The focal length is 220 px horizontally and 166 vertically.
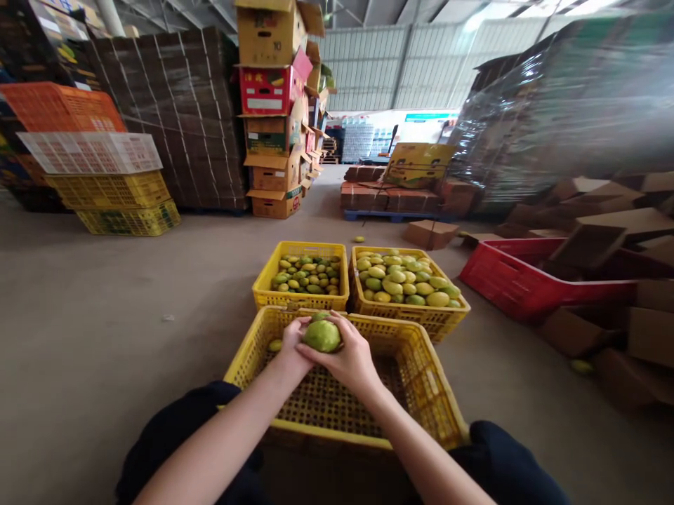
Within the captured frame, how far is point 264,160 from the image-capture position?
5.590 ft

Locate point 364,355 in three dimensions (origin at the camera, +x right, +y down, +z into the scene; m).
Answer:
(0.036, 0.192, 0.331)

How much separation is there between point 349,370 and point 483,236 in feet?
6.529

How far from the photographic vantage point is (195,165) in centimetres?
174.3

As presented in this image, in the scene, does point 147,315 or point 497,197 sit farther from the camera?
point 497,197

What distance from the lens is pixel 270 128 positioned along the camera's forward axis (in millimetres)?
1569

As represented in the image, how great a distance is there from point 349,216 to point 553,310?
1465 mm

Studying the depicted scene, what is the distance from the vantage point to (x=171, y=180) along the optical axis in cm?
180.5

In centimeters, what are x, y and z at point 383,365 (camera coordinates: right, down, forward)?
(15.1, 51.5, 81.8)

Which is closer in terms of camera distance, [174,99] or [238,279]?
[238,279]

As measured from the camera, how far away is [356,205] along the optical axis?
2102 mm

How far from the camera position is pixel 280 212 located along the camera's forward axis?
6.658ft

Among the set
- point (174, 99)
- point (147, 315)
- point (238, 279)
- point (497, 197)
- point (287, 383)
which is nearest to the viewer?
point (287, 383)

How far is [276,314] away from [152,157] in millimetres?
1822

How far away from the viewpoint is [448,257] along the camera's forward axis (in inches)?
79.54

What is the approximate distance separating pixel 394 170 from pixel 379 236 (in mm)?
978

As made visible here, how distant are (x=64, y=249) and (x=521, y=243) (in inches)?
118.11

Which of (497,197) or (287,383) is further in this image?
(497,197)

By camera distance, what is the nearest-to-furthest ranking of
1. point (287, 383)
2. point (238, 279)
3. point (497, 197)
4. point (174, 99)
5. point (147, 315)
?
1. point (287, 383)
2. point (147, 315)
3. point (238, 279)
4. point (174, 99)
5. point (497, 197)

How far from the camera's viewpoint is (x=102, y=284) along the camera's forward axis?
1021mm

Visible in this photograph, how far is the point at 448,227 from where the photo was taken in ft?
5.960

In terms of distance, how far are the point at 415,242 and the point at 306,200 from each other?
5.032ft

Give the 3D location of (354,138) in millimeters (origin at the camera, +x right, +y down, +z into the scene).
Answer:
(503, -4701, 6944)
